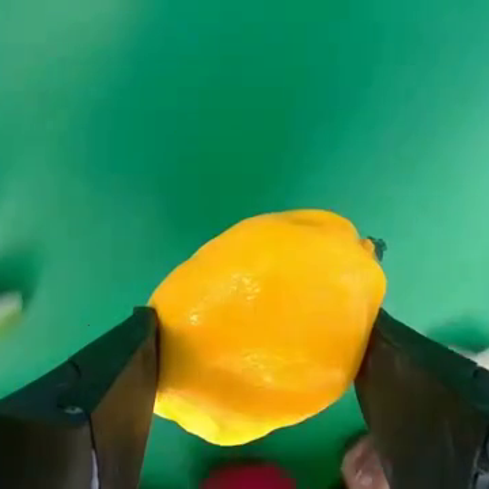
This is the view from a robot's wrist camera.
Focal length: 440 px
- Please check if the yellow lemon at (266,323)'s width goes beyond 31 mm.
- yes
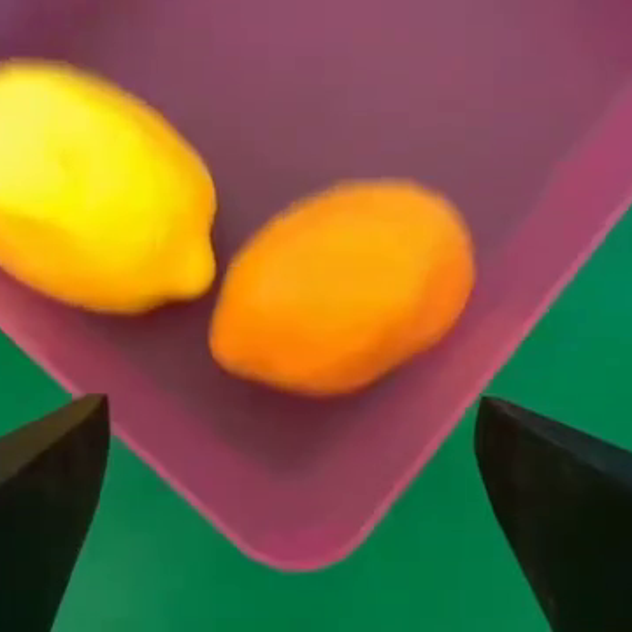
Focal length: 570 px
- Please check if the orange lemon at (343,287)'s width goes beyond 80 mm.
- no
